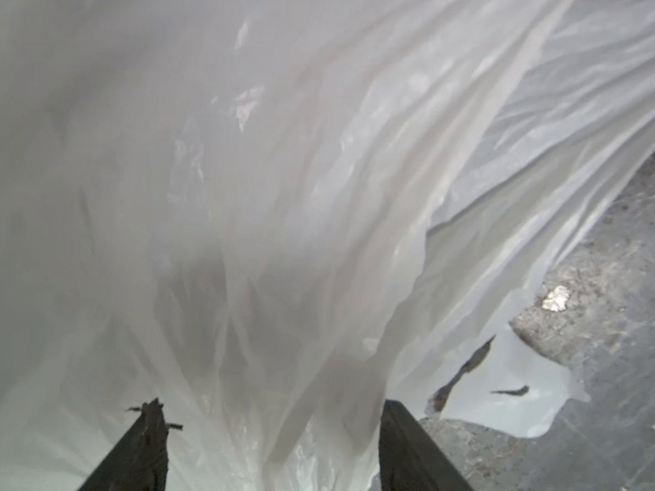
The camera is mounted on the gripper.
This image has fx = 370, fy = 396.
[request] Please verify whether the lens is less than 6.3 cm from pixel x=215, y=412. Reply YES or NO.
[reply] NO
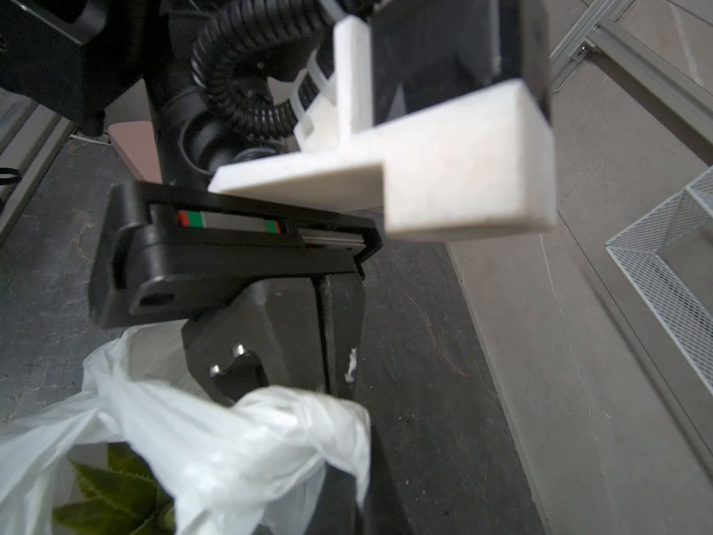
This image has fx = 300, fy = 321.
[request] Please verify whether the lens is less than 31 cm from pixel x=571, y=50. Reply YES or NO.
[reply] NO
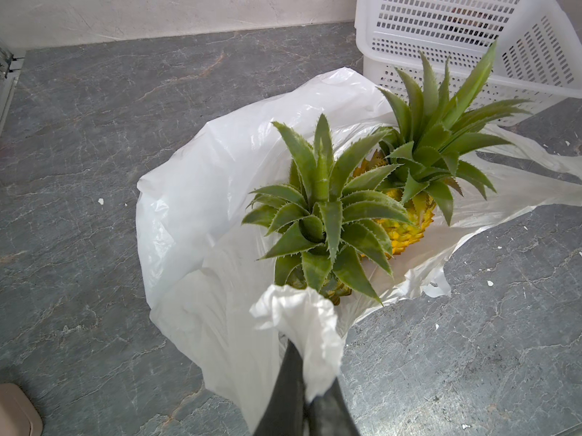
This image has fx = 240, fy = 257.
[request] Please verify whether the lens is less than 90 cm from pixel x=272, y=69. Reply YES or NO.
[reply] YES
